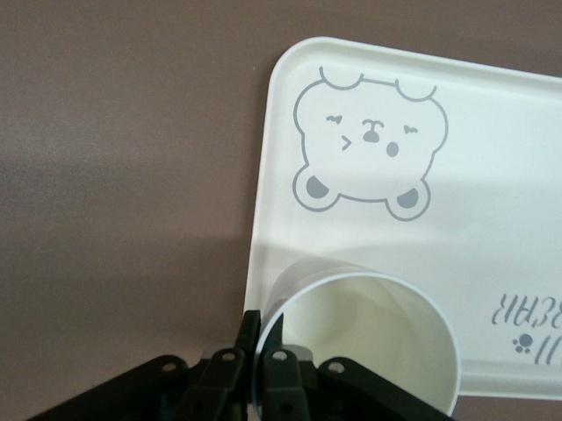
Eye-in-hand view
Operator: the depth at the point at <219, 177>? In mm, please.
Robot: about 215 millimeters
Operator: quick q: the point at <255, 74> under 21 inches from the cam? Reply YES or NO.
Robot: YES
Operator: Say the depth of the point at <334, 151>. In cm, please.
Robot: about 21.8 centimeters
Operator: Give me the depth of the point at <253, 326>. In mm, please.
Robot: about 145 millimeters
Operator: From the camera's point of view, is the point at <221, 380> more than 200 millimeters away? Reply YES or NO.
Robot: NO
